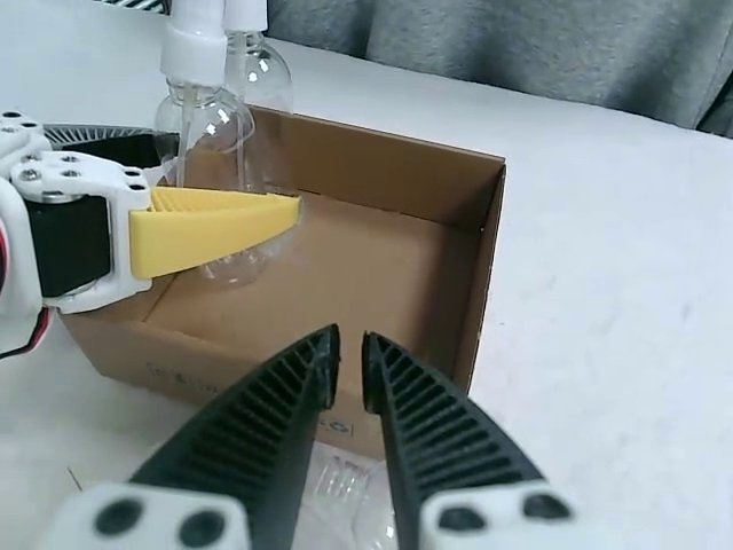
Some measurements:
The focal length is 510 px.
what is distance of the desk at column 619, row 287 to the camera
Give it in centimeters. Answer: ~30.0 cm.
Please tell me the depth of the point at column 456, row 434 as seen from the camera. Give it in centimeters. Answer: ~9.4 cm.
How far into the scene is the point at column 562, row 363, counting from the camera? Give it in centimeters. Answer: ~26.2 cm.
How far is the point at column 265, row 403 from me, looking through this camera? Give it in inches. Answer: ~4.1 in.
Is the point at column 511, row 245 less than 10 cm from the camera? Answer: No.
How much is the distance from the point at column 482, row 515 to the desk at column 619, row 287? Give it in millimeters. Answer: ~258 mm.
